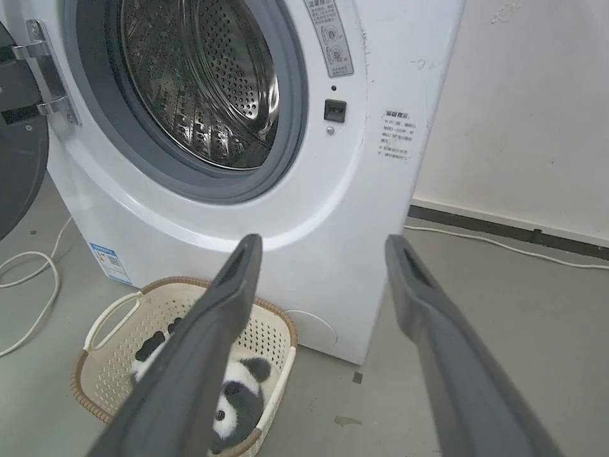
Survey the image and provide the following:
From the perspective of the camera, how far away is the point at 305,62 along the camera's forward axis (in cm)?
31.0

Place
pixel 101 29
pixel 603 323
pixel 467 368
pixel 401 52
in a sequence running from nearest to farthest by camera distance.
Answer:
pixel 467 368 < pixel 401 52 < pixel 101 29 < pixel 603 323

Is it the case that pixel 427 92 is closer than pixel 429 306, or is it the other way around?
pixel 429 306

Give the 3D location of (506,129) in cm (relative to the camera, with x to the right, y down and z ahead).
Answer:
(49.0, -24.1, 72.6)

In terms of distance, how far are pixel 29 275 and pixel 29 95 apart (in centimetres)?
56.0

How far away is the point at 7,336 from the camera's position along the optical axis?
0.64 meters

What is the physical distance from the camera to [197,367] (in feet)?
0.21

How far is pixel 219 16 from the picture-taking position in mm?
649

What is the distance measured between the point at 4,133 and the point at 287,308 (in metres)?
0.47

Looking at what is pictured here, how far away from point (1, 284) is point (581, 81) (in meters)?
1.41

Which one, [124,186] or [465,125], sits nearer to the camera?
[124,186]

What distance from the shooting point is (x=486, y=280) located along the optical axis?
2.520ft

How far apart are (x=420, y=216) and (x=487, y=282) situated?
0.27 metres

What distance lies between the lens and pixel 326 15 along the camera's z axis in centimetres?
27.5

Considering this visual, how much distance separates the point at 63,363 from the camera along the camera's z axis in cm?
60.4

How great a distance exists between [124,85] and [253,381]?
1.680ft

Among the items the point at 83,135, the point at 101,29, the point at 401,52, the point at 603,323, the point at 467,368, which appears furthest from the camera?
the point at 603,323

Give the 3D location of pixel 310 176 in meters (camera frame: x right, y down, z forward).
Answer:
(0.007, -0.065, 0.383)

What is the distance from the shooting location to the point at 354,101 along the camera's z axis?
12.17 inches

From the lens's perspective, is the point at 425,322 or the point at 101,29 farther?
the point at 101,29

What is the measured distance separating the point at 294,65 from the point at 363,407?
0.55 m

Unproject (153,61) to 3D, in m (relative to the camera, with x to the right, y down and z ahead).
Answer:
(-0.254, -0.281, 0.521)

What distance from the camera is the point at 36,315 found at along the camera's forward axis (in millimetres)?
684
